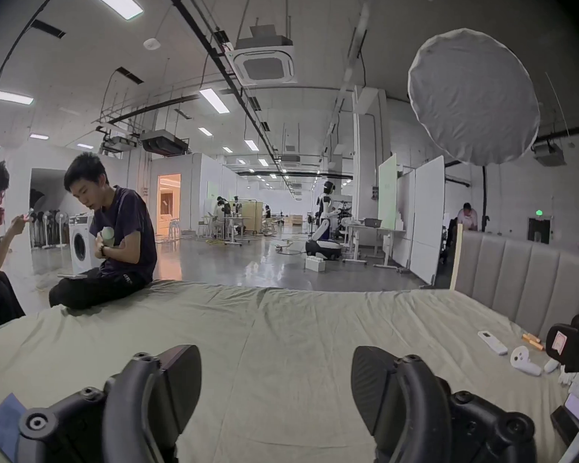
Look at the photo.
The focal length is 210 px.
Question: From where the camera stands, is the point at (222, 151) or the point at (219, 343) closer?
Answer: The point at (219, 343).

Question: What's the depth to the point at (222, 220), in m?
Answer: Around 6.00 metres.

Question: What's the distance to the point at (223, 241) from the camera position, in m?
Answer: Around 5.58 metres.

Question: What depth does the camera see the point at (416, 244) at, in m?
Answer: Around 3.03 metres.

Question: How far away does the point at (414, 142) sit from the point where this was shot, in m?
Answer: Around 6.02 metres.

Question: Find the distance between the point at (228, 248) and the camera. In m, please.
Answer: Around 5.05 metres.

